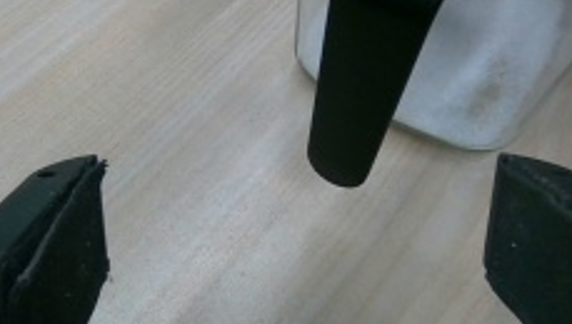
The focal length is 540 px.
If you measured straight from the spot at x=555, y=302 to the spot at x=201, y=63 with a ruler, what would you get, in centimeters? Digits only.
12.6
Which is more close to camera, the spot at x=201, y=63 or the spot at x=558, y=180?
spot at x=558, y=180
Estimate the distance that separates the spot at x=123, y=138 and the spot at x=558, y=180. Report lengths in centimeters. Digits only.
11.5
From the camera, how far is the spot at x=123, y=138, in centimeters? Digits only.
15.8
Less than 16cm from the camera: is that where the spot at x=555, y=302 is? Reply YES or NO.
YES
